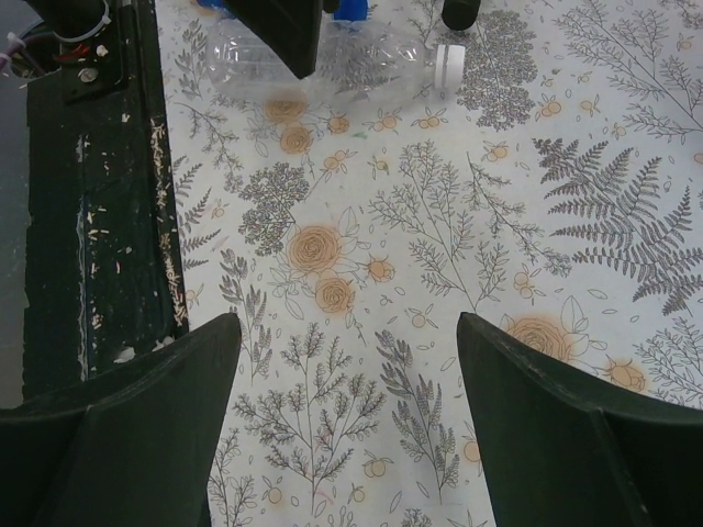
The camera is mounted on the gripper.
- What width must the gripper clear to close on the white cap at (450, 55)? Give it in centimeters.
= 2.1
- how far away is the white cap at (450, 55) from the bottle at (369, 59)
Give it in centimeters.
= 9.7
